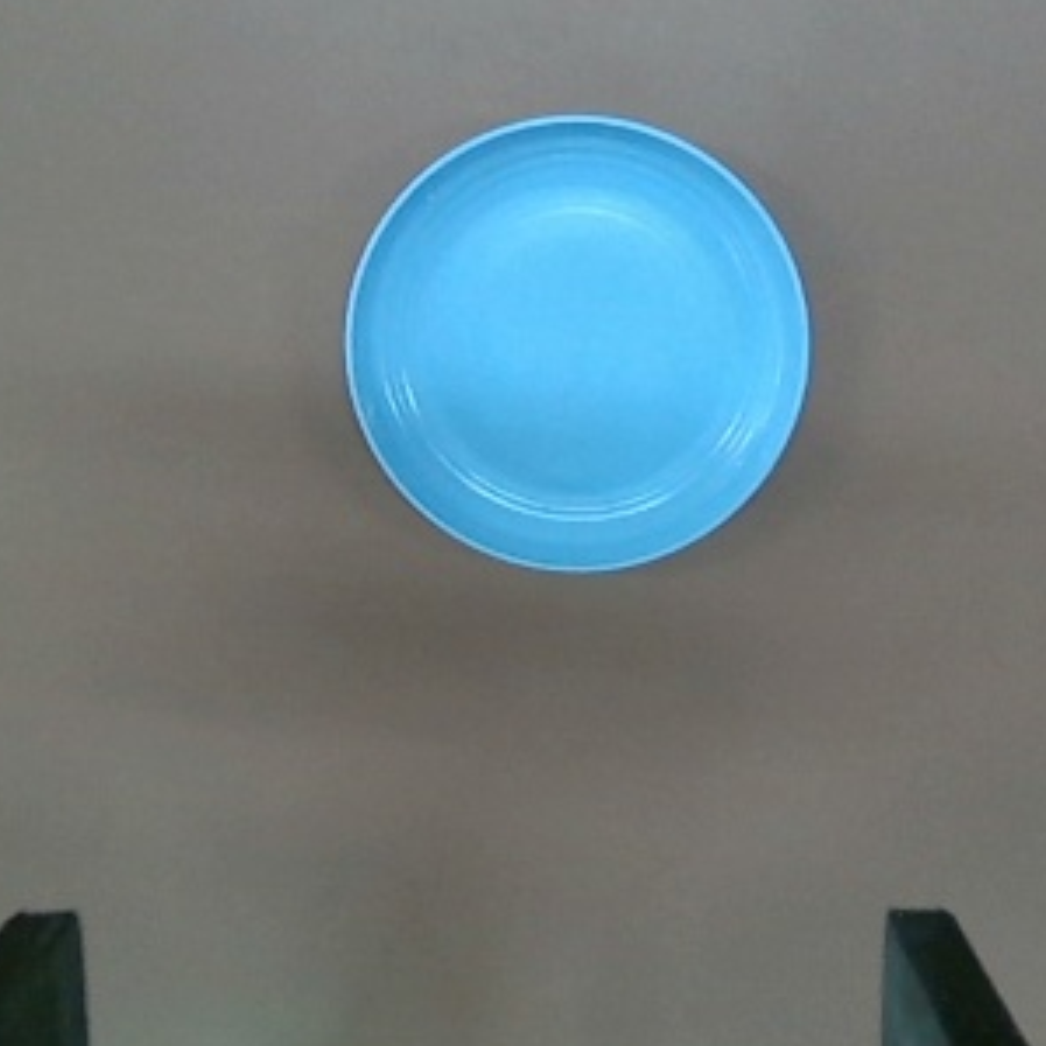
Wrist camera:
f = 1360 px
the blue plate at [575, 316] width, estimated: 7.7 in
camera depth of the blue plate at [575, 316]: 23.3 in
